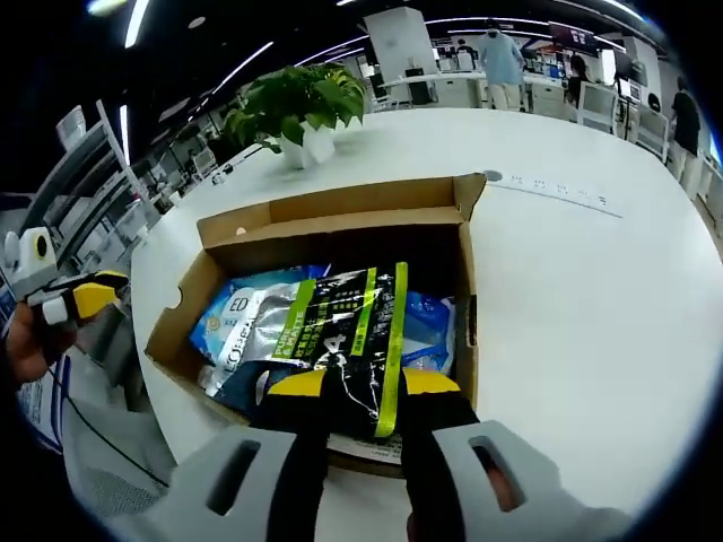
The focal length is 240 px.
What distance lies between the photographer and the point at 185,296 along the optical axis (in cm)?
22.1

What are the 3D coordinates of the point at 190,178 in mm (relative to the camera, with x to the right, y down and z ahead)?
(-4030, -2064, 4218)

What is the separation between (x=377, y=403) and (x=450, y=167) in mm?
409

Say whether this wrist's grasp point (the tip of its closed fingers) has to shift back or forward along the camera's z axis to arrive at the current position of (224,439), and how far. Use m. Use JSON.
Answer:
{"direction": "back", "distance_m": 0.080}

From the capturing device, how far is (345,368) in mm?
122

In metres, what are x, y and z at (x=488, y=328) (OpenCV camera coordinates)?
(0.110, 0.054, 0.183)

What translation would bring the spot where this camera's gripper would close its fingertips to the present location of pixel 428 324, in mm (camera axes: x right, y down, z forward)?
(32, -18, 21)

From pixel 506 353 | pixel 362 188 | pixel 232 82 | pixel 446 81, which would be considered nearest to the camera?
pixel 506 353

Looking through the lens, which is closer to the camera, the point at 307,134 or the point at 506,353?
the point at 506,353

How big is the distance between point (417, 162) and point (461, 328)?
396 mm

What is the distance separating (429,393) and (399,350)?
4.1 centimetres

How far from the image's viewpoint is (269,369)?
5.58 inches

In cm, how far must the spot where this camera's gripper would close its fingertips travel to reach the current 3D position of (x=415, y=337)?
2.9

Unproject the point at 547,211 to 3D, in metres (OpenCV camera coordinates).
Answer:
(0.255, -0.077, 0.250)

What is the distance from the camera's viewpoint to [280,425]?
6.0 centimetres

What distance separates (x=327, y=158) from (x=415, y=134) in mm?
248

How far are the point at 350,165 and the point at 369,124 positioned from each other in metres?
0.391

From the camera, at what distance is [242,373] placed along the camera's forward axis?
148mm

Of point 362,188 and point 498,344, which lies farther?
point 362,188

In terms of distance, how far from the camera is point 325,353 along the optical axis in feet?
0.449

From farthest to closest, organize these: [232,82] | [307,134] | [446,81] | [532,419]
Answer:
[232,82] > [446,81] > [307,134] > [532,419]

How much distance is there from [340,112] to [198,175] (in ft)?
16.949

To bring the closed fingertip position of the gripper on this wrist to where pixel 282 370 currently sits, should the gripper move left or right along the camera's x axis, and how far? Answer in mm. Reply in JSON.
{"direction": "left", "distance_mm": 63}

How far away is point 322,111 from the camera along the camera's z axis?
45.4 cm

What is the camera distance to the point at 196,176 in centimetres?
409.0

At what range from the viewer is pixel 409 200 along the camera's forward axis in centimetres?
30.0

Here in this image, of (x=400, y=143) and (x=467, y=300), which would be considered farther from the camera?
(x=400, y=143)
